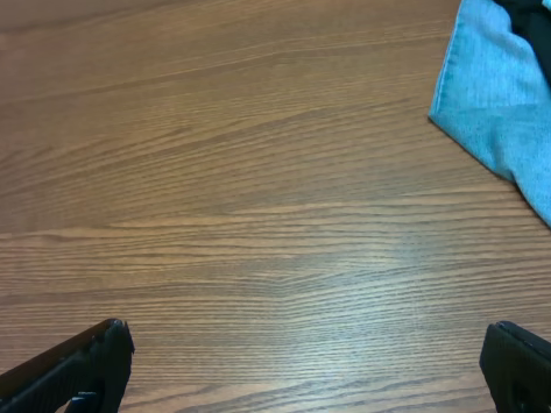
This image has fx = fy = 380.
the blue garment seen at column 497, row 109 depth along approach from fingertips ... 309 millimeters
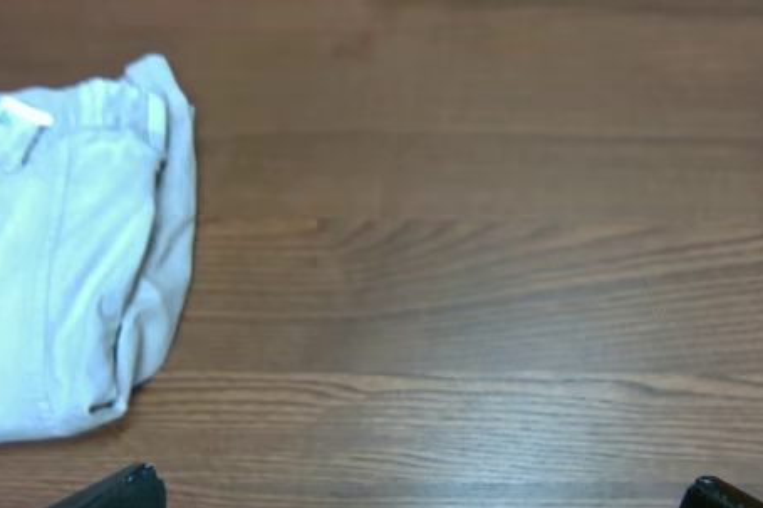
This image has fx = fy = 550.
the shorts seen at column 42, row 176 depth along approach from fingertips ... 287 millimeters
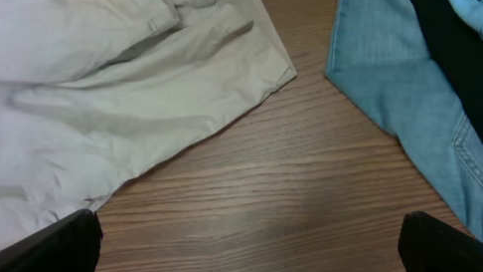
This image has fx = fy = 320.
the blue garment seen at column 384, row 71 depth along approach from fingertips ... 283 millimeters
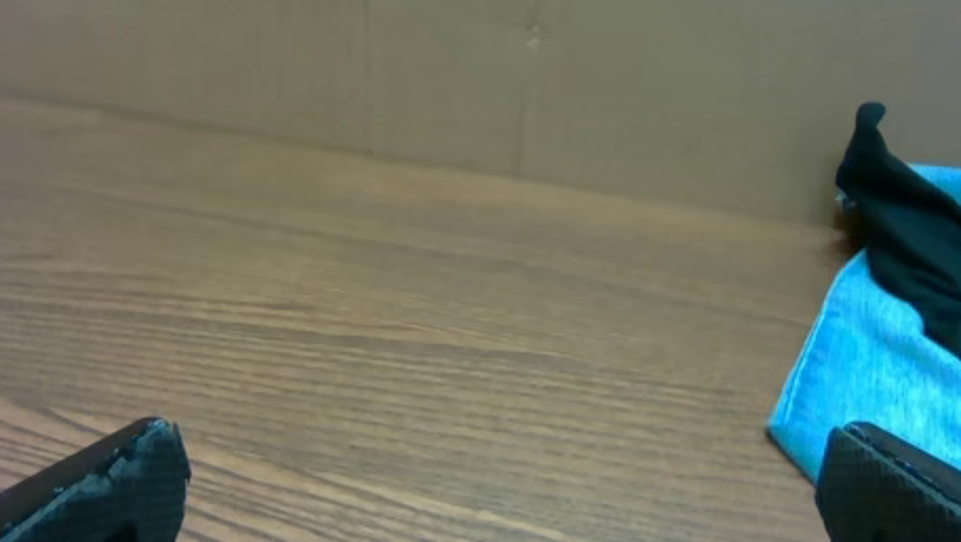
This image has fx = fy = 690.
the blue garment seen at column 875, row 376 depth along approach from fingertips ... 256 millimeters
